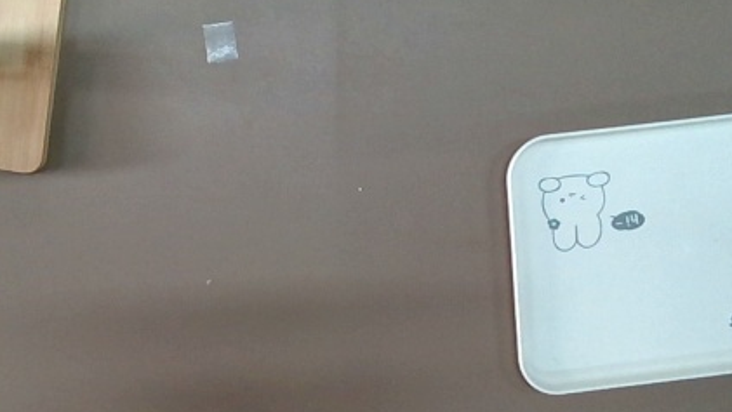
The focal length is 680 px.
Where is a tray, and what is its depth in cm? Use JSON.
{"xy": [672, 244], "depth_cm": 55.8}
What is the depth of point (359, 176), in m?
0.547
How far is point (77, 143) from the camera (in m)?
0.539
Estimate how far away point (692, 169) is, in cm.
55.0
